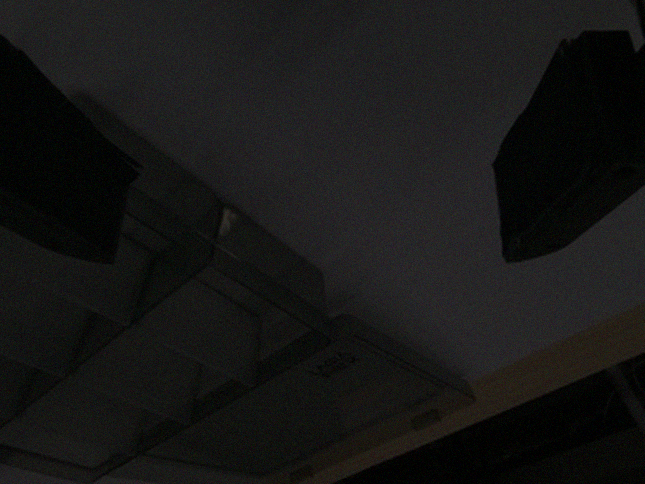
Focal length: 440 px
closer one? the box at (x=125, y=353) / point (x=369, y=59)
Point (x=369, y=59) is closer to the camera.

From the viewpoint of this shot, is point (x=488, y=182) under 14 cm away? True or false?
False

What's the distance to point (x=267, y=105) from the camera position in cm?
Roughly 16.0 cm.

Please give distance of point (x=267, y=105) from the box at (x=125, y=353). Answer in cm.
It comes to 14.2 cm.

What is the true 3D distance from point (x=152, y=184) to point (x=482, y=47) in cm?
The distance is about 12.4 cm.

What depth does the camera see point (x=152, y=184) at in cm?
Somewhere near 15.5 cm.

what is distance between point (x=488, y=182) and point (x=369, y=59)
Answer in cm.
Around 7.6 cm, point to point.

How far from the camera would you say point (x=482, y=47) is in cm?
About 14.8 cm.

